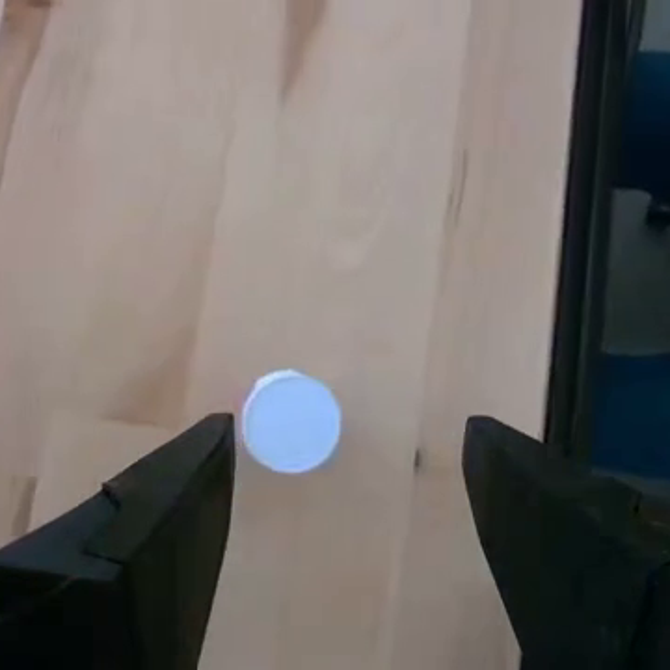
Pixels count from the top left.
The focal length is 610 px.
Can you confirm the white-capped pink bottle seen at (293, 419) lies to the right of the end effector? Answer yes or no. no
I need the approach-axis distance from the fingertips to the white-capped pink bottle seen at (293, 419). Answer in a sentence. The fingertips would draw even with the white-capped pink bottle seen at (293, 419) after a forward move of 43 mm.
